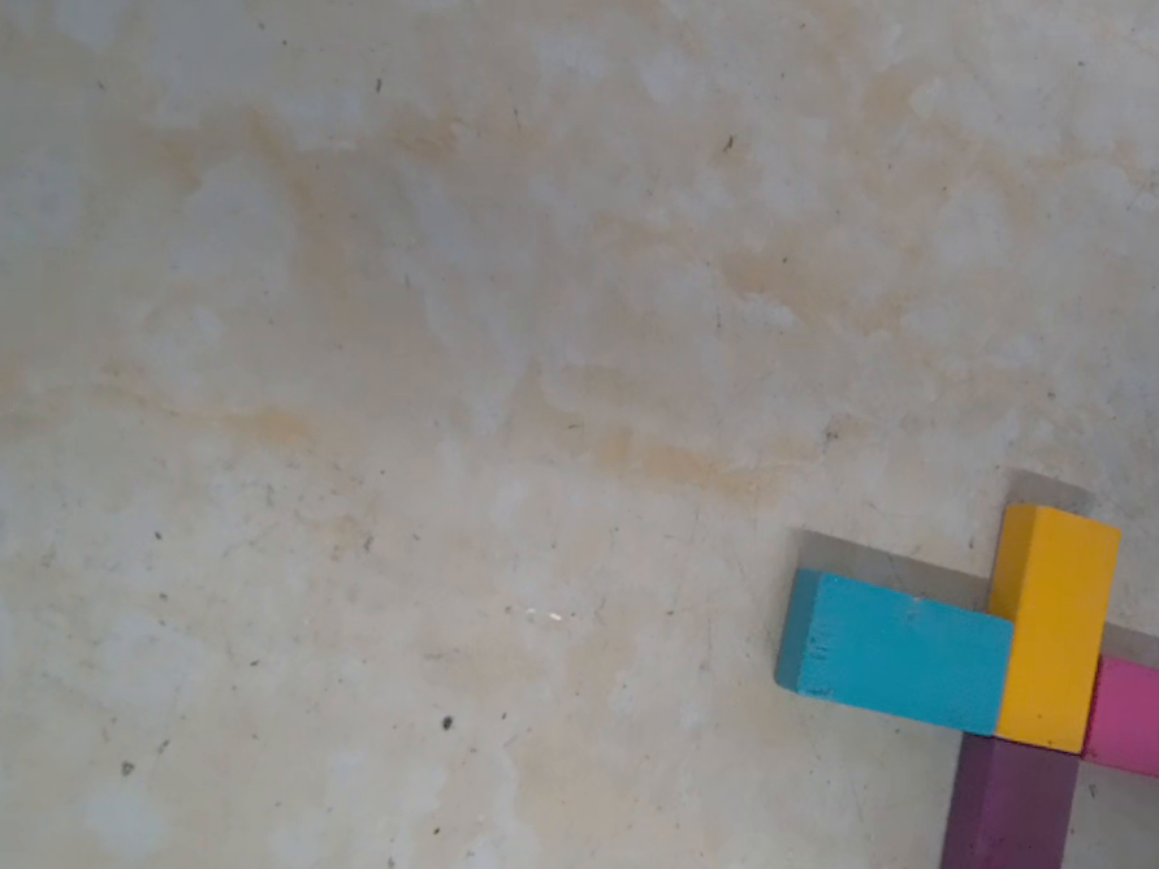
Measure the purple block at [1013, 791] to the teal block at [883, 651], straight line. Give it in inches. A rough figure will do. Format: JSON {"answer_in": 2}
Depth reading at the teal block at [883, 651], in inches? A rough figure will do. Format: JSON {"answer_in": 9}
